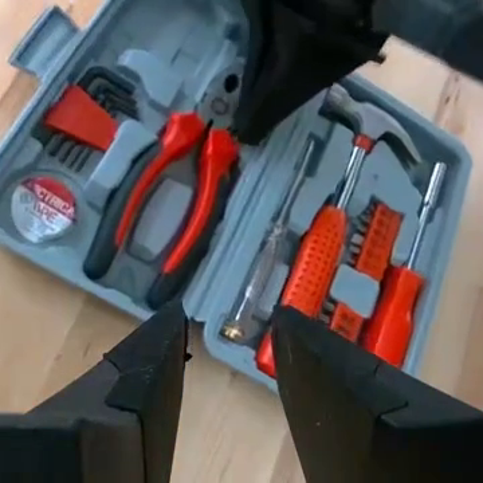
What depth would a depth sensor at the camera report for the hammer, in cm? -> 27.6 cm
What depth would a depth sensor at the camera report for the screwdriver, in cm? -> 24.9 cm
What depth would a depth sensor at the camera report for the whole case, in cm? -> 23.7 cm
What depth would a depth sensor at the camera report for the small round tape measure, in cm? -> 21.8 cm
